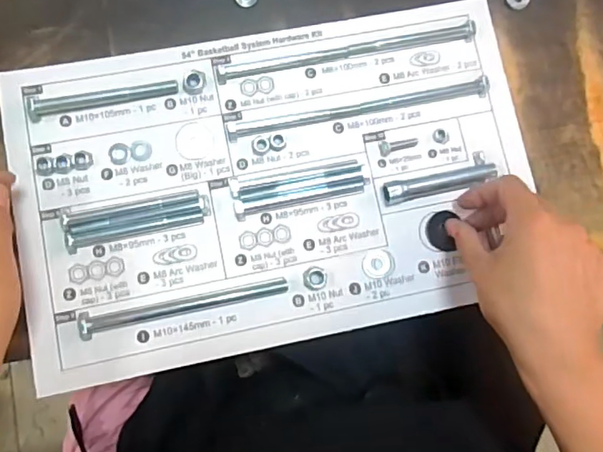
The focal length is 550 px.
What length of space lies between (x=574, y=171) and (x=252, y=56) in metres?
0.278

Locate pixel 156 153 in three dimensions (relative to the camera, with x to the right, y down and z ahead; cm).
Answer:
(-11.2, -5.6, 41.3)

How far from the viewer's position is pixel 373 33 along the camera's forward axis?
0.439 m

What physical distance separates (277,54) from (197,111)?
79 mm

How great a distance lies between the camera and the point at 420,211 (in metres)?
0.430

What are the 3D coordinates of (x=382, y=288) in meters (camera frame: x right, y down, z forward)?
(0.061, 0.047, 0.423)

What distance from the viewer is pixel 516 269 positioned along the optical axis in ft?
1.142

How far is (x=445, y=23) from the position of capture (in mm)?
447

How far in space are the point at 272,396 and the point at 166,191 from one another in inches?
7.42

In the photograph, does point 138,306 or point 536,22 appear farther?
point 536,22

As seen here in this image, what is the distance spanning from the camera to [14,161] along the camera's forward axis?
397mm

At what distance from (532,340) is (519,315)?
0.051 ft

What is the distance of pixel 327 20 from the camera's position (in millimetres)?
438

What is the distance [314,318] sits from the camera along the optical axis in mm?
418

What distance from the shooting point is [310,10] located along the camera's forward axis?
0.438m

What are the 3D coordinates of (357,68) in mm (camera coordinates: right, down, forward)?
(45, -128, 436)

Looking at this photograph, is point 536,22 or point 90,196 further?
point 536,22

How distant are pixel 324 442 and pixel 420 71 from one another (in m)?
0.290

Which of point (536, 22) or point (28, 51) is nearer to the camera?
point (28, 51)

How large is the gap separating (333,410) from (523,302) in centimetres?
15.9

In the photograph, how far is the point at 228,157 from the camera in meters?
0.419
